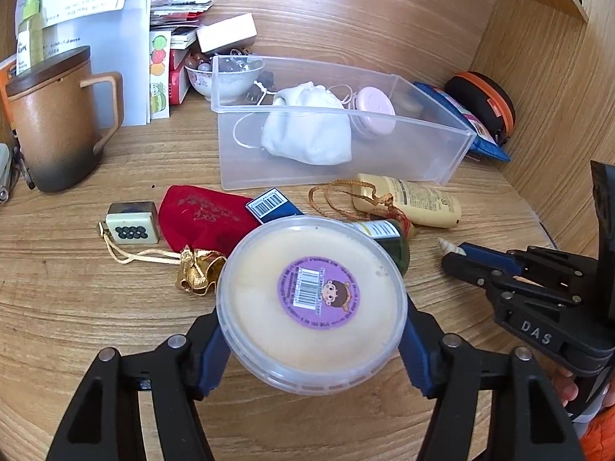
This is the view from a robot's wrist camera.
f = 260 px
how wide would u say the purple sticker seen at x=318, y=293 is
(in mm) 28 mm wide.
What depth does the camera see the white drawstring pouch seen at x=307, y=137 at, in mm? It's 181 mm away.
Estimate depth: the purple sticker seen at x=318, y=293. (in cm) Depth: 8.5 cm.
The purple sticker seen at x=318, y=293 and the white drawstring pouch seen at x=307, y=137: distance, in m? 0.129 m or so.
